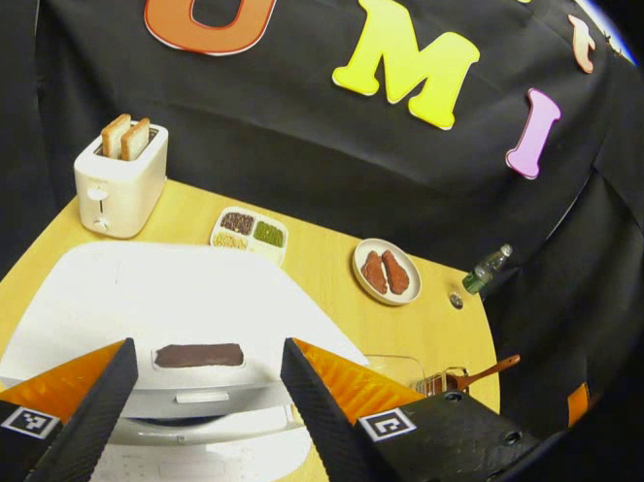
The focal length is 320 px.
depth at the toaster - 37.8 cm.
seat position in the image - Can't see any seat.
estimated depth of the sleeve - No sleeve visible.
